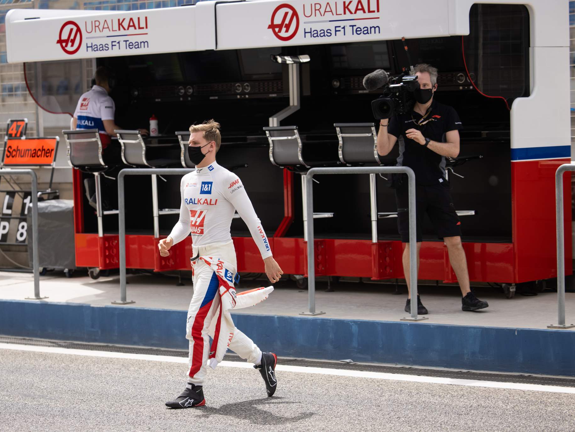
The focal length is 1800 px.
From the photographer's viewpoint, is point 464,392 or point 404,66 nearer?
point 464,392

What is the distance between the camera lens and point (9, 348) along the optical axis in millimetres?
14898

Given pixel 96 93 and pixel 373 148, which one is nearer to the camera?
pixel 373 148

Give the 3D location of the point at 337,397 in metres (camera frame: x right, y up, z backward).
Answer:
(0.31, -1.13, -11.21)

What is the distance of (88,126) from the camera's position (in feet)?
62.4

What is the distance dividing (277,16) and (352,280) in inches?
144

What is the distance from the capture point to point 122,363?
13562 mm

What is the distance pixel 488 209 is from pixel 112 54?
12.8 ft

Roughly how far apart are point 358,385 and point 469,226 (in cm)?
542

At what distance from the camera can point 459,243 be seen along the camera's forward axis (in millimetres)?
14094

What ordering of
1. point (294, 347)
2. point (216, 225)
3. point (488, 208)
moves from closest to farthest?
point (216, 225), point (294, 347), point (488, 208)

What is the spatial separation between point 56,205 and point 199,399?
9623 millimetres

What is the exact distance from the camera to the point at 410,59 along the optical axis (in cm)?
1570

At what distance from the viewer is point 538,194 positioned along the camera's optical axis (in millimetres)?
15157

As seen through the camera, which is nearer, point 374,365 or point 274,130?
point 374,365

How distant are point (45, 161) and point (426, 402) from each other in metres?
13.7

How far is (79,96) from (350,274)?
4833mm

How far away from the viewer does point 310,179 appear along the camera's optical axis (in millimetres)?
13586

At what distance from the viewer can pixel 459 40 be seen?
54.6 feet

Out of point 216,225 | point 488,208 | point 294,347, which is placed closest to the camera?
point 216,225

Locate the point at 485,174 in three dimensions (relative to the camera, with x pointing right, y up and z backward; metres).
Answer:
(1.82, 0.38, -16.64)

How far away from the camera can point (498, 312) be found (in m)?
13.8

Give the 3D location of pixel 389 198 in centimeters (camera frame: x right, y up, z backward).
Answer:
(100, 17, -1777)
